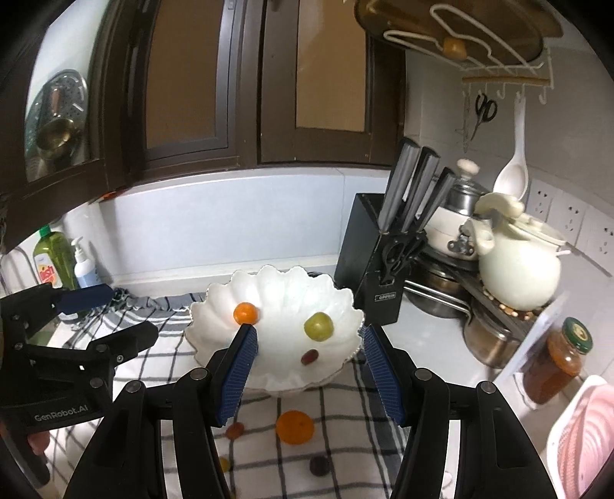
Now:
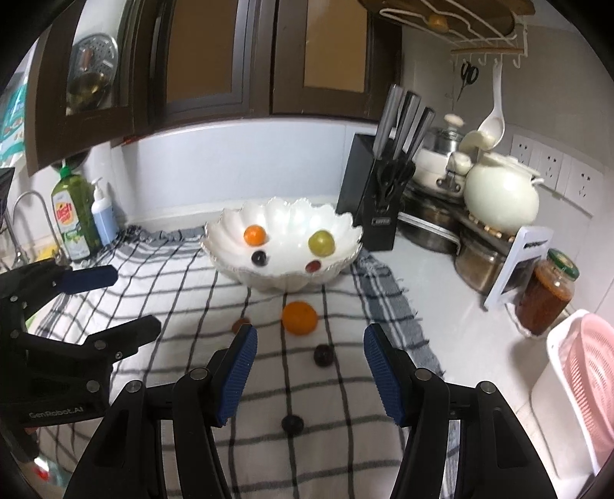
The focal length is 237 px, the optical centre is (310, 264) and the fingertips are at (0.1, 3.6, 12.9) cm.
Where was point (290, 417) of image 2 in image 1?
out of view
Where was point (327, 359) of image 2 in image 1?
[323, 471]
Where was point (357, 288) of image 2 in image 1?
[357, 379]
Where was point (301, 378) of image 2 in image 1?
[297, 486]
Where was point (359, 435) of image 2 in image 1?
out of view
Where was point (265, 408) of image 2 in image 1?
out of view
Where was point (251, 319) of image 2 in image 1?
[244, 423]
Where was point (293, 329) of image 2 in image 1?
[289, 440]
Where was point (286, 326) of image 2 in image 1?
[281, 437]
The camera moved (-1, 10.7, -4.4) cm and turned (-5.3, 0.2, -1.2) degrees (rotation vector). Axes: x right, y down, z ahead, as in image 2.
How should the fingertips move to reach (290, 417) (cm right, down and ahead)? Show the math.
In image 1: out of view, so can't triangulate
Estimated depth ≈ 19.7 cm
Right of the camera ≈ -2.0 cm
Down from the camera ≈ 15.0 cm
Offset = (right, down, depth) − fingertips = (-2.0, 15.0, 19.7) − (0.1, 3.6, 12.9) = (-2.1, 11.4, 6.8) cm
Between the fingers? no
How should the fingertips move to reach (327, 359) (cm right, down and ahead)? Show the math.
In image 1: (323, 471)
Lens distortion: too large to triangulate
Estimated depth ≈ 25.5 cm
Right of the camera ≈ 1.9 cm
Down from the camera ≈ 10.8 cm
Offset = (right, down, depth) − fingertips = (1.9, 10.8, 25.5) − (0.1, 3.6, 12.9) = (1.8, 7.2, 12.6) cm
Between the fingers? no
